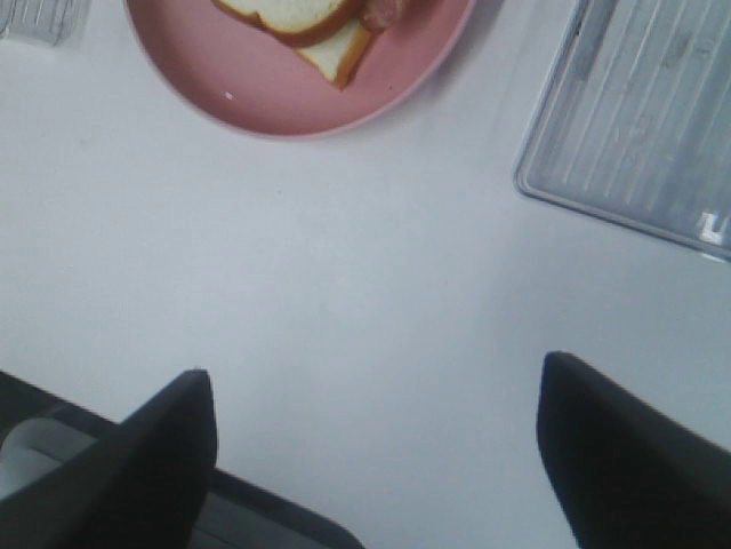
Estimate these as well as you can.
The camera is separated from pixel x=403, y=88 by 30 centimeters.
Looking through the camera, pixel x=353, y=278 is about 34 centimeters away.
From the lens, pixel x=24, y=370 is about 40 centimeters away.
